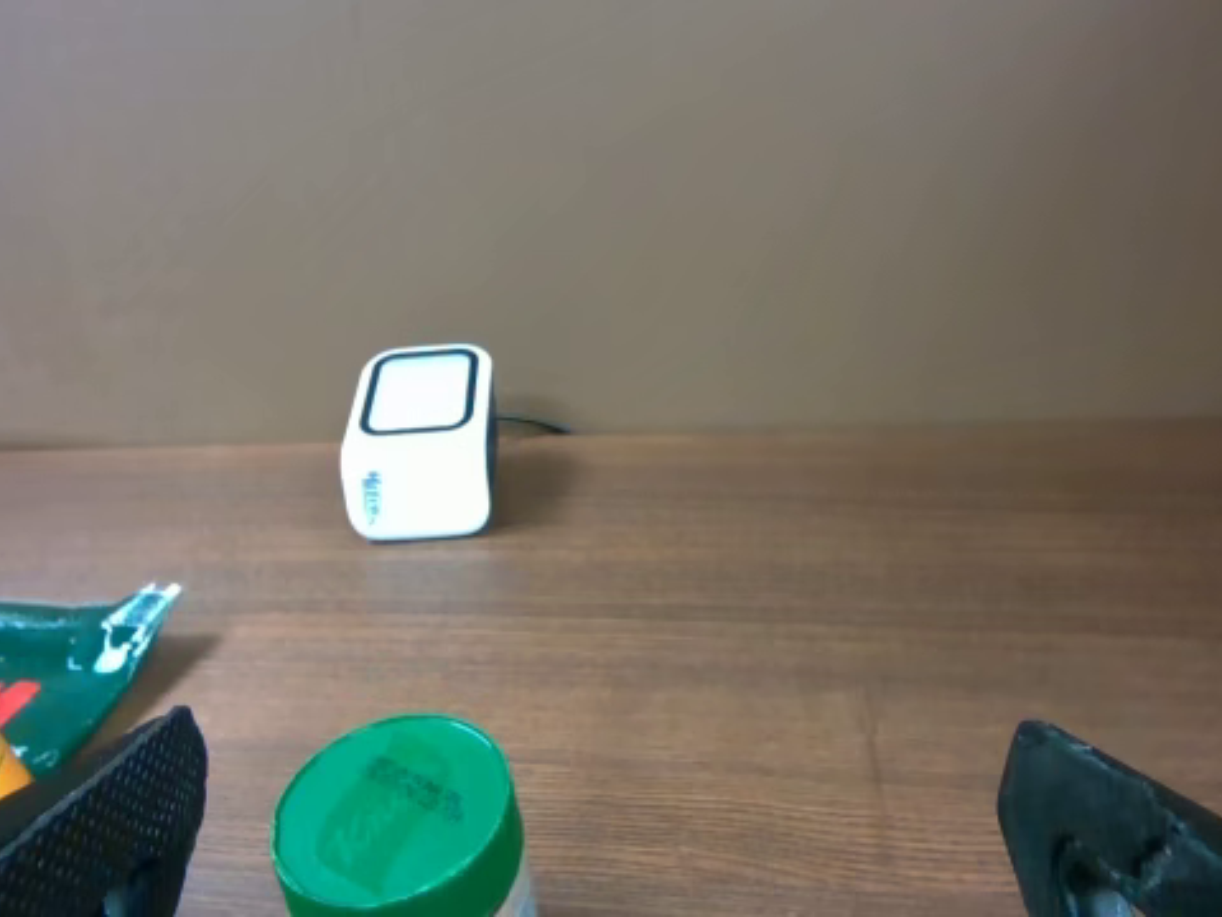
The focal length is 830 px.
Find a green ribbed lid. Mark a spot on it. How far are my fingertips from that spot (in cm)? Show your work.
Where the fingertips would meet: at (601, 759), depth ≈ 9.5 cm
Green ribbed lid: at (398, 839), depth ≈ 21.1 cm
Forward = object depth − fingertip depth = 21.1 − 9.5 = 11.6 cm
Right of the fingertips ≈ -5.2 cm
Down from the fingertips ≈ 6.4 cm
Total distance = √(forward² + right² + down²) = √(11.6² + (-5.2)² + 6.4²) = 14.2 cm
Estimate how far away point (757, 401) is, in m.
0.623
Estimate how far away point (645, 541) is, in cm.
49.8
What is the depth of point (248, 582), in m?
0.488
